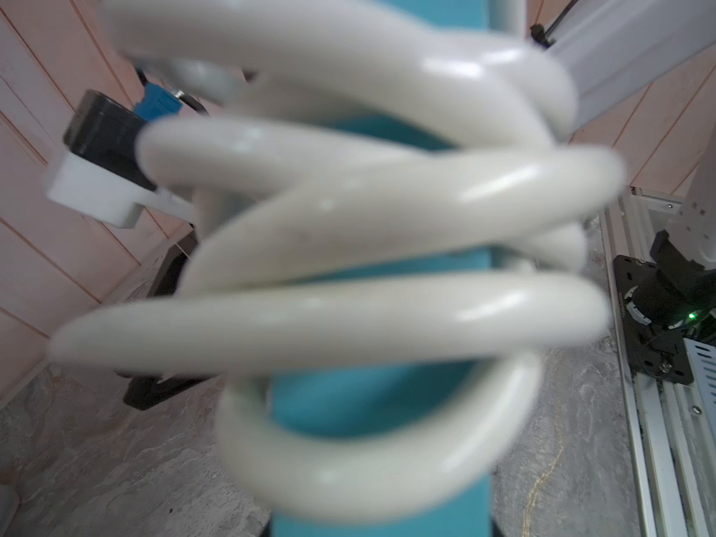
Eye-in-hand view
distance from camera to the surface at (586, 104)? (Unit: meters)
It's roughly 0.186m from the lens.
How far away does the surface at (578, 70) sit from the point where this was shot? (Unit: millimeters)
It's 176mm away.
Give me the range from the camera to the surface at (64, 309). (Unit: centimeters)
Around 43.3cm.
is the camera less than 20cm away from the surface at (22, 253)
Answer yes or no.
No
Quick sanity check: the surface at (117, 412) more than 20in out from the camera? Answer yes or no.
No
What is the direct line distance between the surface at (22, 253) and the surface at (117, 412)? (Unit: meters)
My estimate is 0.211m.
